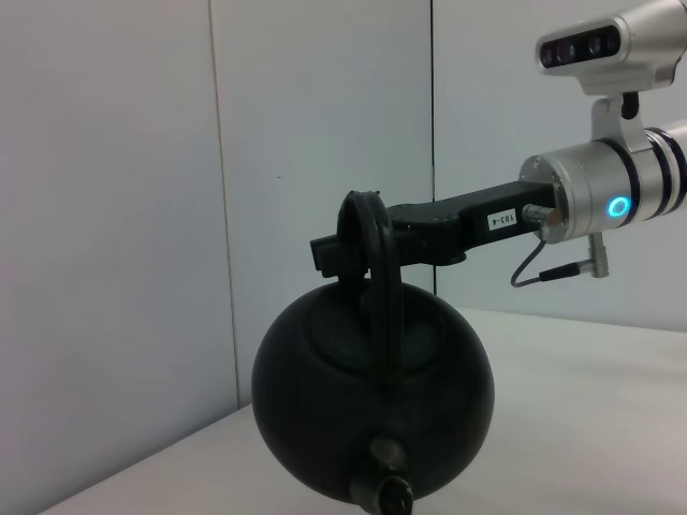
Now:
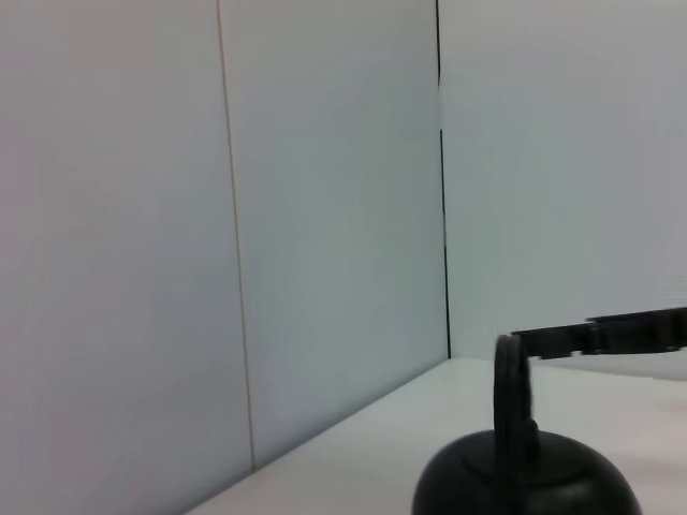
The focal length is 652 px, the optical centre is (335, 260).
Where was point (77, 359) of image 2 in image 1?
[63, 293]
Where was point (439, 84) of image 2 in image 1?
[431, 30]
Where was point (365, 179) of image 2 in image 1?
[354, 125]
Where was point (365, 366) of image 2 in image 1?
hidden
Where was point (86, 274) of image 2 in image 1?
[70, 208]
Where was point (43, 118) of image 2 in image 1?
[24, 49]
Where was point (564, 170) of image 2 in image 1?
[553, 119]
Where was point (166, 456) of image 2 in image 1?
[153, 391]
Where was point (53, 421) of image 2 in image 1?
[39, 352]
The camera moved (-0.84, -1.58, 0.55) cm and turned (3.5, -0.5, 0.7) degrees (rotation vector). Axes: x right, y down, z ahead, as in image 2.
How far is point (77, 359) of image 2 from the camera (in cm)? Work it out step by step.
In image 1: (63, 293)
Lens distortion: small
Corrected for the turn = (63, 293) rotated by (-3.5, 0.5, -0.7) degrees = (69, 336)
Shift in y = 336 - 359 = -23 px
Pixels from centre = 336 - 260 = 76 px
Depth = (focal length * move down - pixels from centre * move ahead) / shift = (652 * (-1.58) - 76 * 0.55) / (-23) = (-1030.16 - 41.8) / (-23) = -1071.96 / (-23) = 46.6 cm
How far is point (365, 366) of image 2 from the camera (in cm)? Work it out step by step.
In image 1: hidden, so can't triangulate
Depth ~ 75.1 cm
